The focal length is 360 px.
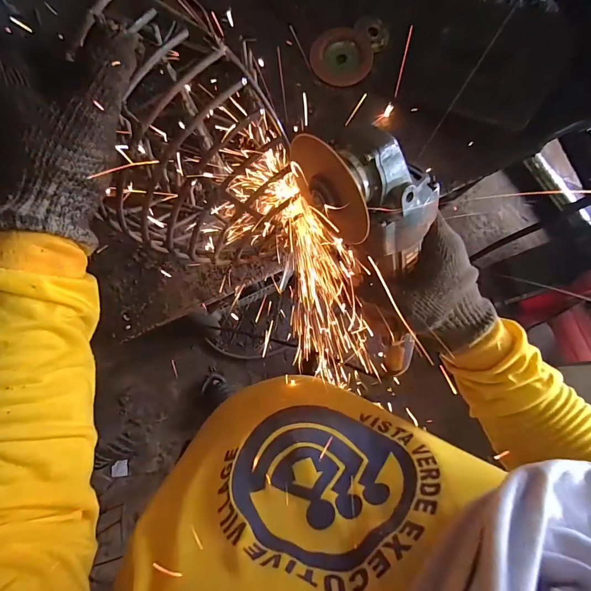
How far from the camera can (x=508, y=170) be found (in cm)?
154.0

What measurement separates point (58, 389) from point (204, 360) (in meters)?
1.080

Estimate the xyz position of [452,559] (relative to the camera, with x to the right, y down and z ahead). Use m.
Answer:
(0.080, 0.134, 0.180)

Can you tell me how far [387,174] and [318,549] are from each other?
0.246 meters

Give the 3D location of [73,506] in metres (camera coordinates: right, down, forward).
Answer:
(-0.154, 0.147, 0.248)

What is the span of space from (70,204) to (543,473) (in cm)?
32.7

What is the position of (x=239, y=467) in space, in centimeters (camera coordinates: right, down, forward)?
(-4.6, 14.1, 29.3)

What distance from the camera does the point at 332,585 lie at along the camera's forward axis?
200mm

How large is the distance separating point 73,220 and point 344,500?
0.881 ft

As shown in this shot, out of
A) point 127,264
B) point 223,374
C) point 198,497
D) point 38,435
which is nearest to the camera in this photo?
point 38,435

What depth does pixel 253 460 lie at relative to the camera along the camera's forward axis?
0.976ft

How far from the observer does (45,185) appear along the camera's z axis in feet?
0.714

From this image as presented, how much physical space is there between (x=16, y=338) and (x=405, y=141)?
55.6cm

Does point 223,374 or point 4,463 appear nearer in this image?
point 4,463

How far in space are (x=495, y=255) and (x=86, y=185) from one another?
61.48 inches

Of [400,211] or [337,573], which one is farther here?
[400,211]

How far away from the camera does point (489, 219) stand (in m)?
1.483

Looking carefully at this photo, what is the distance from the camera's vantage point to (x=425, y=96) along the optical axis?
542mm

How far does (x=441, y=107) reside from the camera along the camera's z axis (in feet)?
1.756

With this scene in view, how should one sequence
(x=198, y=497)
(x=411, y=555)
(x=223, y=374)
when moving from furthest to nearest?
(x=223, y=374) → (x=198, y=497) → (x=411, y=555)

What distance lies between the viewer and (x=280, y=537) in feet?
0.777

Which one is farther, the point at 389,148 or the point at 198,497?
the point at 198,497

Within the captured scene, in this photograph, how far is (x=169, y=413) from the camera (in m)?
1.244
